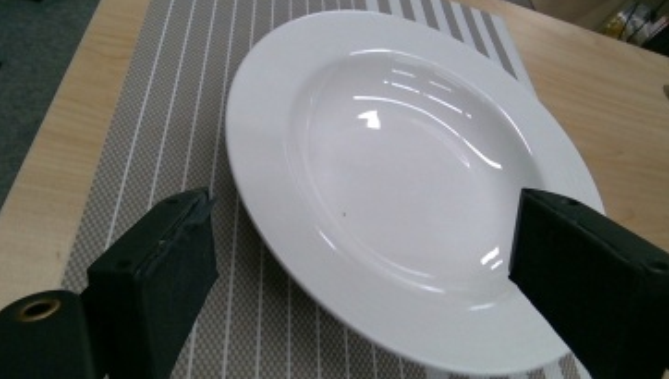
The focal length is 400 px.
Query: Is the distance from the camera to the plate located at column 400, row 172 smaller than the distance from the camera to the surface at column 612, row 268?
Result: No.
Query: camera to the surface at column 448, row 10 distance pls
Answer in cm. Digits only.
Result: 36.2
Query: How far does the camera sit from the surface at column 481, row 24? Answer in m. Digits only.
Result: 0.370
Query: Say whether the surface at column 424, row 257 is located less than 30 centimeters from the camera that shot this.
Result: Yes.
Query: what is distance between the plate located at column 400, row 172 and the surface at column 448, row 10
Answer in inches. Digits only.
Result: 8.2
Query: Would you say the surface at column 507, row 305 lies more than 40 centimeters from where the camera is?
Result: No.
